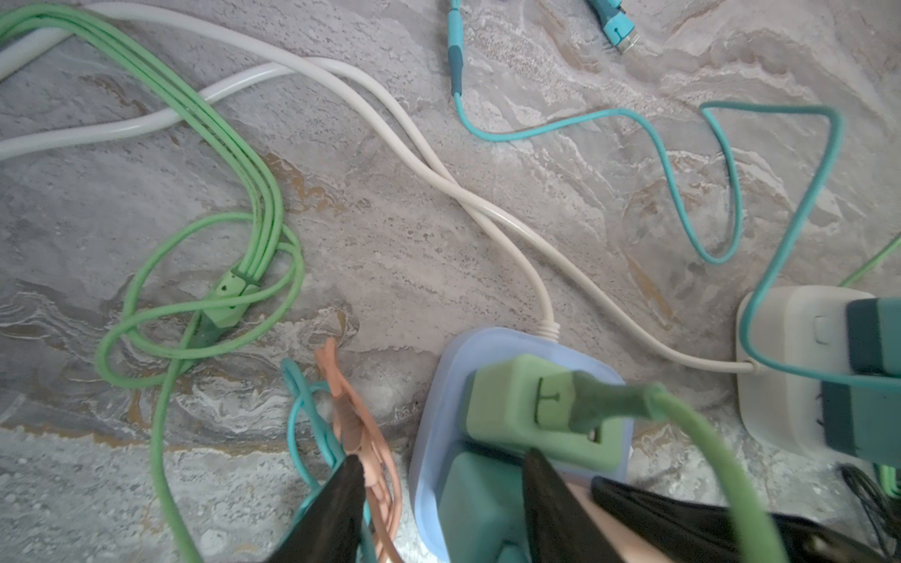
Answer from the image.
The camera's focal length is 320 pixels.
**From the camera's view, does the gripper sit left or right of the white socket block at (784,406)?
A: right
B: left**
B

**Camera-relative depth: does the light-blue socket block at (428,439) move closer or farther to get to the white socket block at (784,406)?
A: closer
B: farther**
B

**Given that the light-blue socket block at (428,439) won't move, must the white socket block at (784,406) go left or right to reach it?
A: right
B: left**
B

